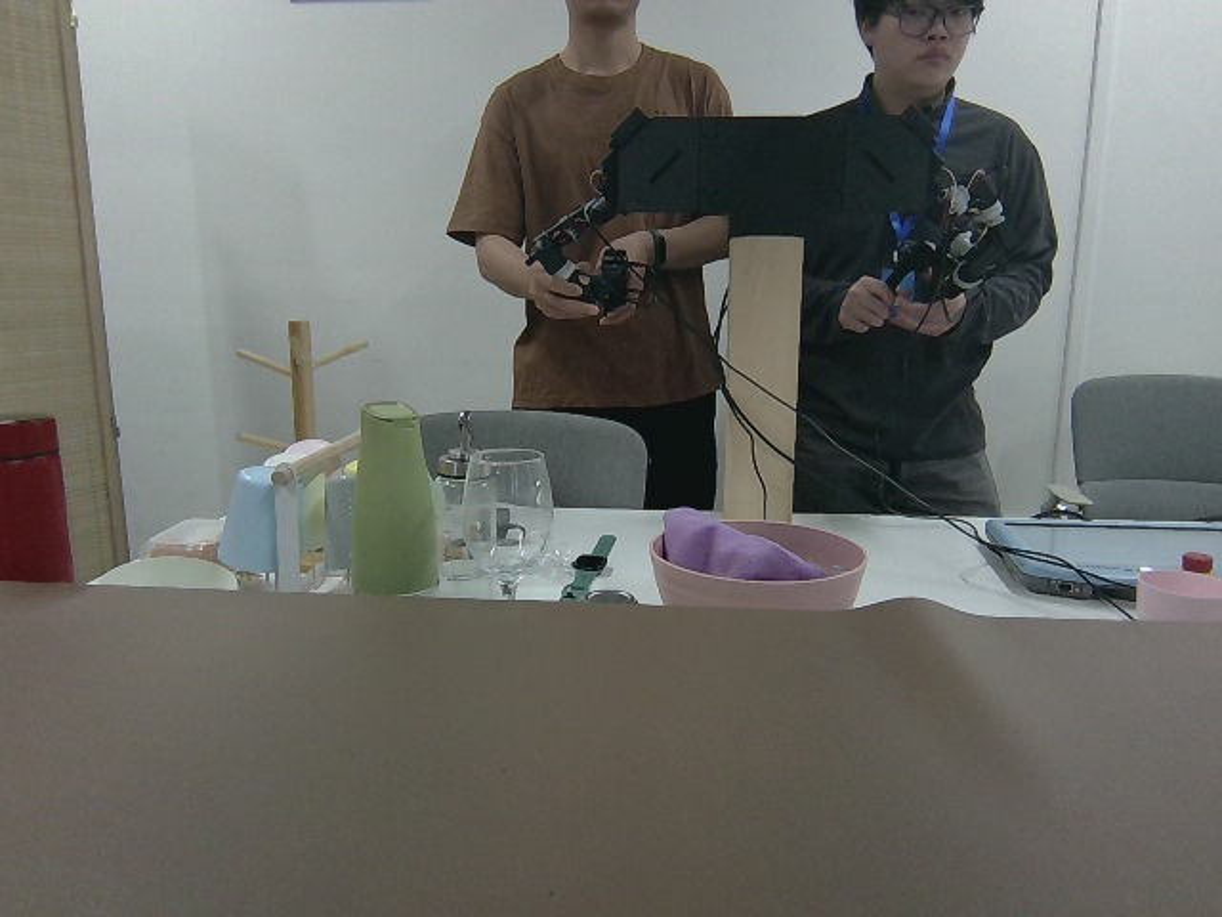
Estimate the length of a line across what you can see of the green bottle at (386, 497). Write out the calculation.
Real span: about 6.0 cm
Edge pixels: (356, 497), (432, 497)
Span in pixels = 432 - 356 = 76 px
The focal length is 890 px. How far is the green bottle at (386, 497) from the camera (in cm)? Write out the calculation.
Depth = focal length * real span / span in pixels = 890 * 6.0 / 76 = 70.3 cm
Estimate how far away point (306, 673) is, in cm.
53.4
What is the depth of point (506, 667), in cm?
54.1
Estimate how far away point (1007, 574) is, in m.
1.048
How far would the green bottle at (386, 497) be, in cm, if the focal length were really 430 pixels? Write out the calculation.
Depth = focal length * real span / span in pixels = 430 * 6.0 / 76 = 33.9 cm
